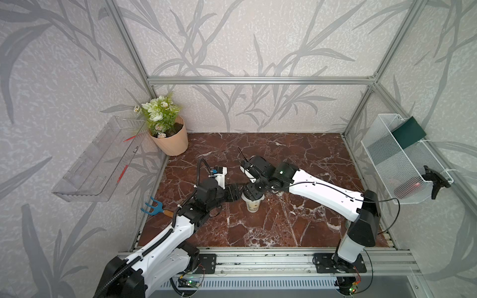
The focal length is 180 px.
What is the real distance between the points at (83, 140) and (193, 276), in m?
0.646
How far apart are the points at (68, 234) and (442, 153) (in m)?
1.282
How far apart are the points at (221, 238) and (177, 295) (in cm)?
24.8
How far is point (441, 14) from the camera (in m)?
0.653
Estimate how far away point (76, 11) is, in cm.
59.7
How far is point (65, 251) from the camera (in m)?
0.570
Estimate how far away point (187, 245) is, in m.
0.680
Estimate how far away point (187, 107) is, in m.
1.114
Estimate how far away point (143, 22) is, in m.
0.772
